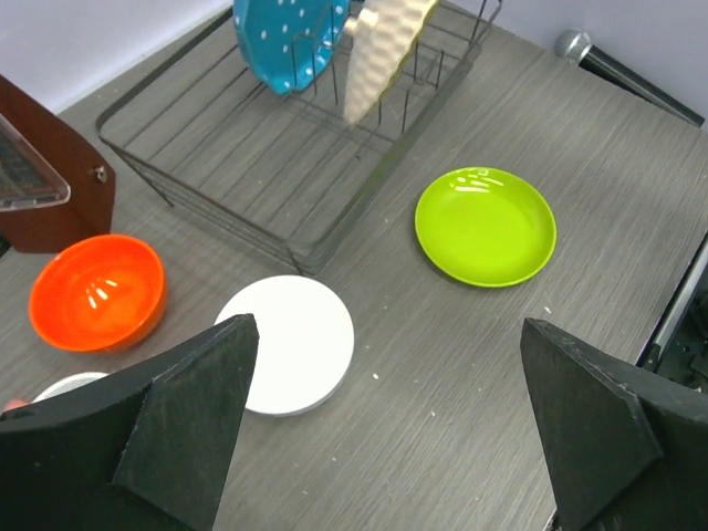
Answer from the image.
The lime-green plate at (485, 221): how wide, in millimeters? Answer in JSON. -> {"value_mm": 152}
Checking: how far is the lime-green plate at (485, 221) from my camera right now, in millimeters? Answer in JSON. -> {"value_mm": 528}
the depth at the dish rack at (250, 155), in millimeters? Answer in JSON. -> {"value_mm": 563}
